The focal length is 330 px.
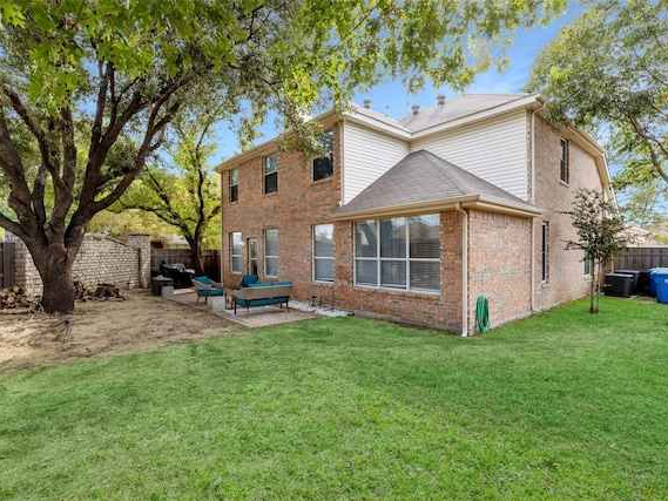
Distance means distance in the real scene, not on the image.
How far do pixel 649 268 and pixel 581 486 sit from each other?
16.4 metres

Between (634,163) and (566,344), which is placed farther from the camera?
(634,163)

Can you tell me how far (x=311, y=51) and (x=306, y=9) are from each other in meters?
0.84

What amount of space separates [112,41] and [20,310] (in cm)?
998

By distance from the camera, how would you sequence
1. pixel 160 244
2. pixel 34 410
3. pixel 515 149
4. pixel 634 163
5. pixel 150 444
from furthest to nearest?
1. pixel 160 244
2. pixel 634 163
3. pixel 515 149
4. pixel 34 410
5. pixel 150 444

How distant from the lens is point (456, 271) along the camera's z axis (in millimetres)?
7313

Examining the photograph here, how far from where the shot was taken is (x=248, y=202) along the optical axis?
561 inches

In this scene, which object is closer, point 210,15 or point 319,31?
point 210,15

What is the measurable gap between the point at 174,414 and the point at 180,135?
11.1 metres

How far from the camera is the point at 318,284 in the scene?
35.8 ft

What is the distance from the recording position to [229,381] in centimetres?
469

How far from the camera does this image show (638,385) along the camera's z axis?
446 centimetres

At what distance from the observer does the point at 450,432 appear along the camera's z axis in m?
3.32

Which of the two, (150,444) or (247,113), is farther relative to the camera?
(247,113)

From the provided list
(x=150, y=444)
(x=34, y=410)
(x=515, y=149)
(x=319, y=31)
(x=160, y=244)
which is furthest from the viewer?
(x=160, y=244)

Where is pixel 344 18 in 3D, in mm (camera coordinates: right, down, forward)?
(191, -4127, 5893)

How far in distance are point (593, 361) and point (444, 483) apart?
4.35m

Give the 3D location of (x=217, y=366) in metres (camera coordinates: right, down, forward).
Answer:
(-1.86, 1.86, 5.33)

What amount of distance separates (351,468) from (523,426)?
1.93 meters

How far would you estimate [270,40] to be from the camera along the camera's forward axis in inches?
288

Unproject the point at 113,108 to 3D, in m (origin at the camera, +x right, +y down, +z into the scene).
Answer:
(-5.93, -3.82, 8.96)

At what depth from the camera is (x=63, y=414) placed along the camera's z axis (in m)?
3.84

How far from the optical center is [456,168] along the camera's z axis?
9.85 meters
